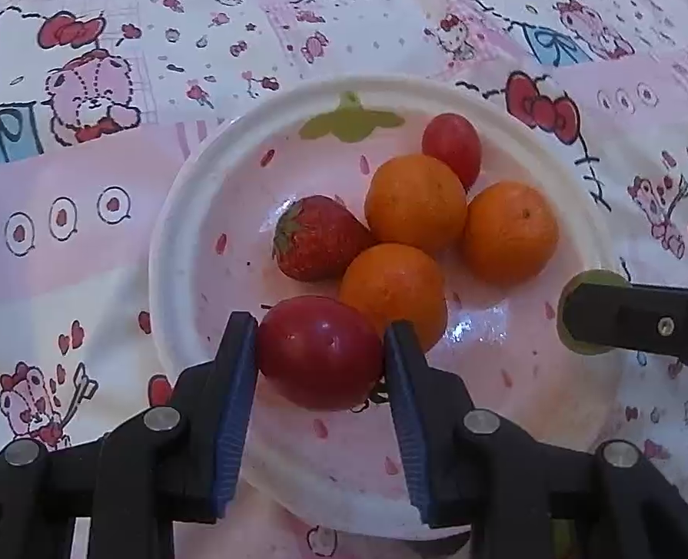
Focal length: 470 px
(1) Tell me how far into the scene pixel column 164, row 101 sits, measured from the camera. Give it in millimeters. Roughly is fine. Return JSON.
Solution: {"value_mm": 190}
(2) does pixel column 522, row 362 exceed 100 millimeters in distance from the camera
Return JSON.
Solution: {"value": true}
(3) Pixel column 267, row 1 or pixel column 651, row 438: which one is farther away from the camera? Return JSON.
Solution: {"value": "pixel column 267, row 1"}
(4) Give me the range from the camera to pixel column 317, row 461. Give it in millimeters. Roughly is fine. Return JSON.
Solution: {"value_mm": 160}
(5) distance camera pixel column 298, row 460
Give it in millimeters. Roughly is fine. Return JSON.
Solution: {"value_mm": 155}
